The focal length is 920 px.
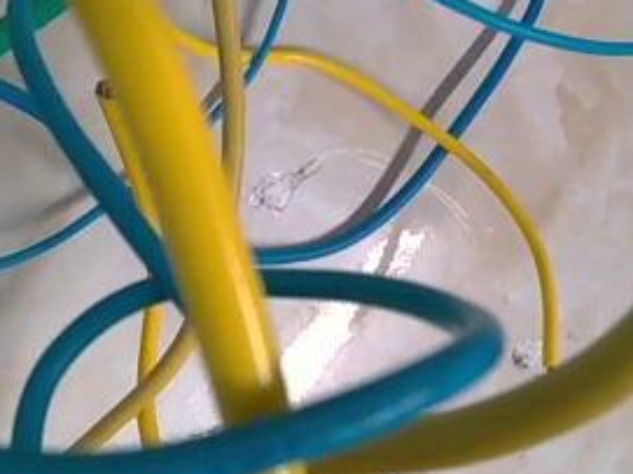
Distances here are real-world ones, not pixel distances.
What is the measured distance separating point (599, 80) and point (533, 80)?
0.064 ft

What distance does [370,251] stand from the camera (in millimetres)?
189

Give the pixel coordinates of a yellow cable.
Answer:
[150,73]

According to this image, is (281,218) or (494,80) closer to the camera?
(281,218)

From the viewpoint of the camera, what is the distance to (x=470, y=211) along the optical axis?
0.657 feet

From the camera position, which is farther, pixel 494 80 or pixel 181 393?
pixel 494 80

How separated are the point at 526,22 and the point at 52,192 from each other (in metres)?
0.11

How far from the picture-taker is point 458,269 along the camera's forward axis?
200 mm

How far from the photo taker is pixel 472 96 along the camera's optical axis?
0.651 feet

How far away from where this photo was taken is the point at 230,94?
0.17m

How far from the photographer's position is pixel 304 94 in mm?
180

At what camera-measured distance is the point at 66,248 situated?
6.31 inches

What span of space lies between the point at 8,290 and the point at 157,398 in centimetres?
3.4

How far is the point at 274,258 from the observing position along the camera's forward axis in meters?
0.18

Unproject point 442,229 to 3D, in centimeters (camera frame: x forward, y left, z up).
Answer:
(19.7, -2.7, 0.2)

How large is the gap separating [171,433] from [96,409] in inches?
0.61

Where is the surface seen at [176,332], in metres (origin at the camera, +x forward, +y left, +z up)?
(0.170, 0.026, -0.018)
